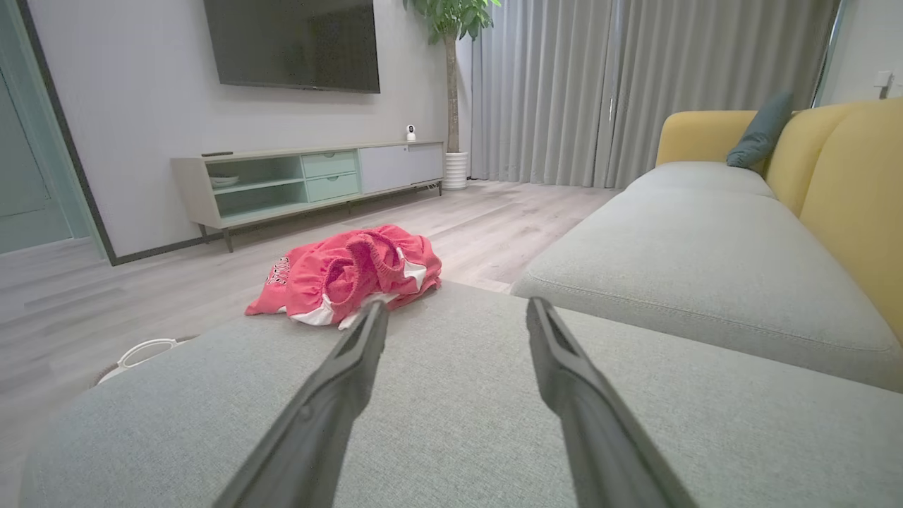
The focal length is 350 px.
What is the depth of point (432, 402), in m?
0.287
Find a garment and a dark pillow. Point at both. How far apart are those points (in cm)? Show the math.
Garment: at (350, 274), depth ≈ 42.6 cm
Dark pillow: at (762, 131), depth ≈ 176.3 cm
Offset across the image ≈ 192.9 cm
Depth offset = 176.3 - 42.6 = 133.7 cm
Distance = √(offset across the image² + depth offset²) = √(192.9² + 133.7²) = 234.7 cm
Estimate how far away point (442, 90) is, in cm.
349.5
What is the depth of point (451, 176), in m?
3.587
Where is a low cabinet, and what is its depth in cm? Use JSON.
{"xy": [311, 176], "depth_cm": 222.9}
